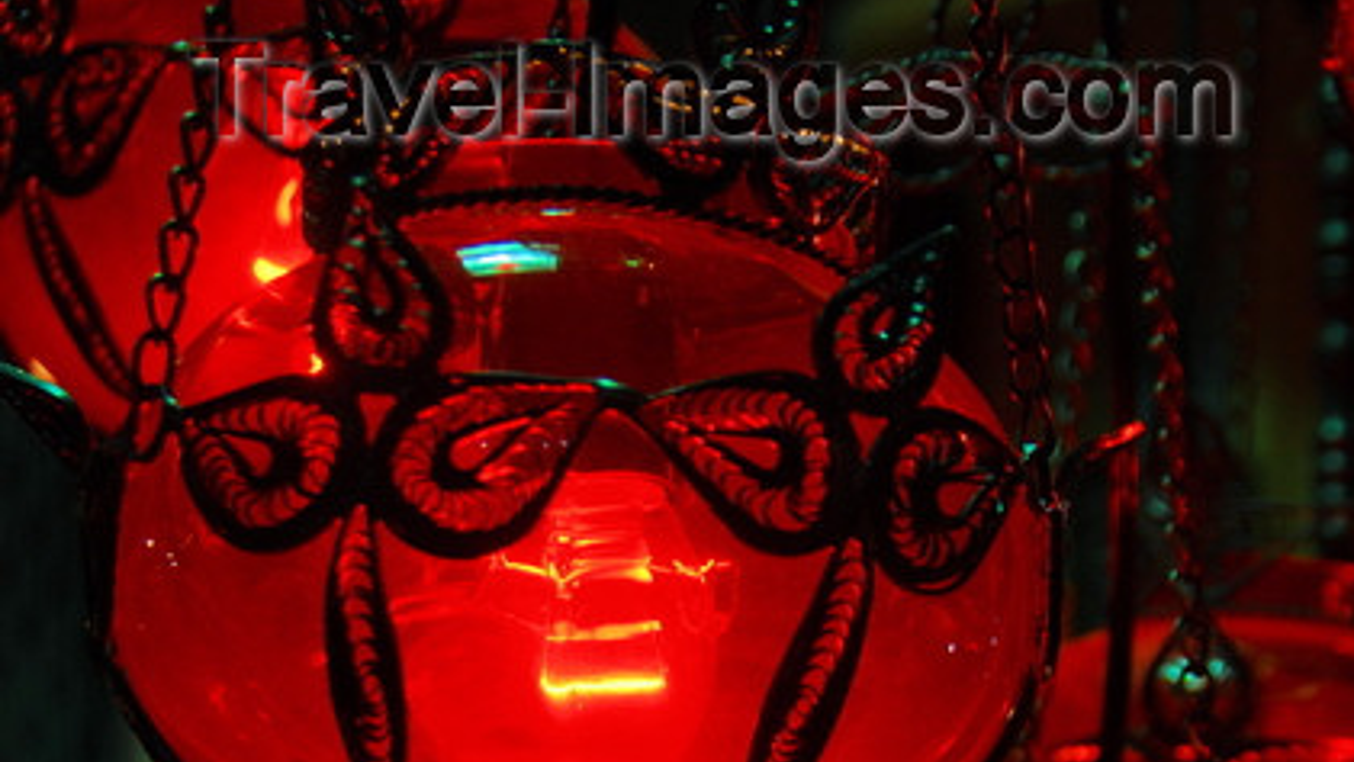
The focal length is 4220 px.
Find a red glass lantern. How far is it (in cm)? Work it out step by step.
Pixel: (574, 570)
Endpoints: (104, 622), (1043, 525)
Size in the image = √((1043 − 104)² + (622 − 525)²) = 944 px
Real size ≈ 17.7 cm
Depth = focal length × real size ÷ size in the image = 4220 × 17.7 ÷ 944 = 79.1 cm
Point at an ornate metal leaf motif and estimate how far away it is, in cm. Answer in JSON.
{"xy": [365, 670], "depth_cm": 78.1}
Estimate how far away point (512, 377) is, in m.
0.772
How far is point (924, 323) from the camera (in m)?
0.799
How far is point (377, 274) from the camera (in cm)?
78.6
